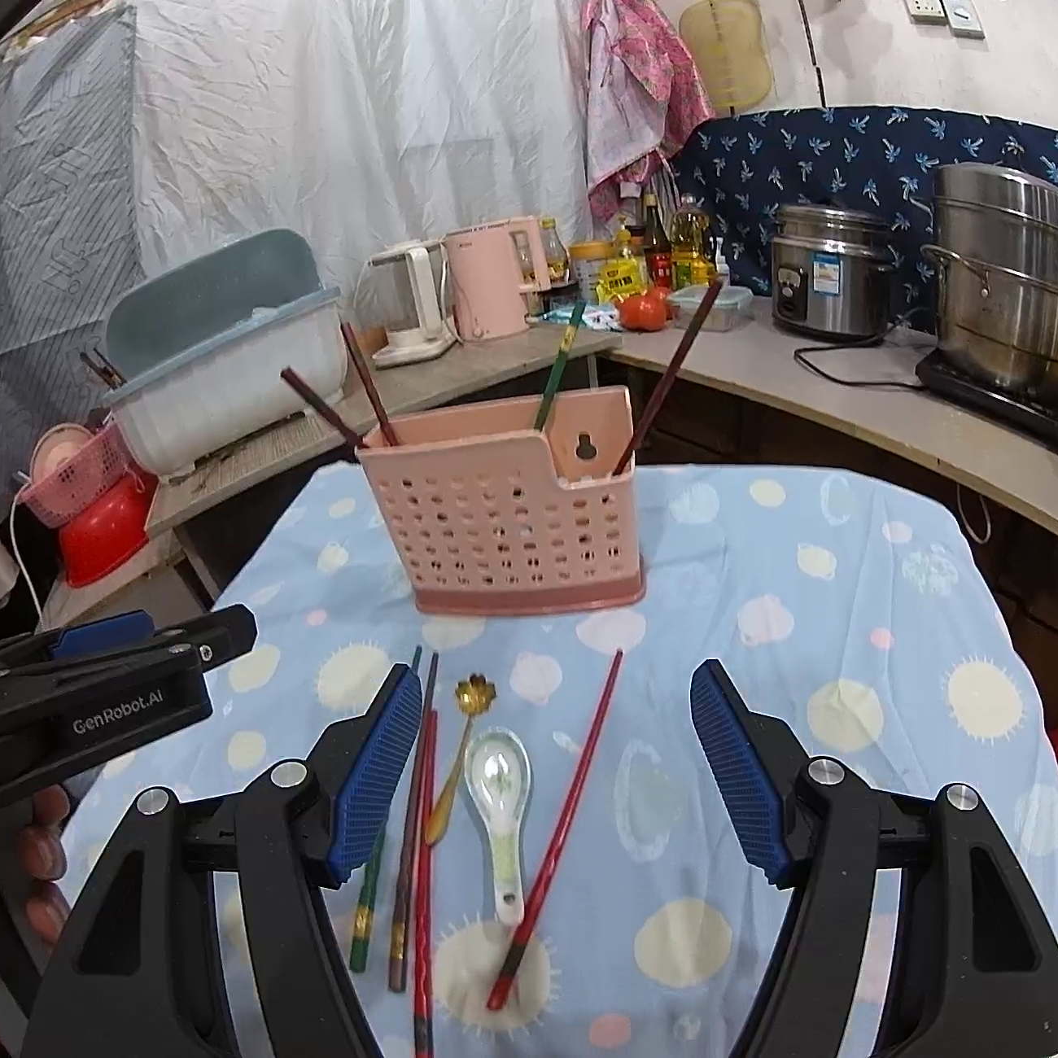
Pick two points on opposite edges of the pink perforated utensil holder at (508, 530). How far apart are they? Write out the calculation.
Actual size: about 16.1 cm
Opposite edges: (490, 402), (517, 615)
Apparent size = sqrt((517 - 490)^2 + (615 - 402)^2) = 215 px
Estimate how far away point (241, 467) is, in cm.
59.7
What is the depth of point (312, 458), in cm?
63.9
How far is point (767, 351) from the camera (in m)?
0.769
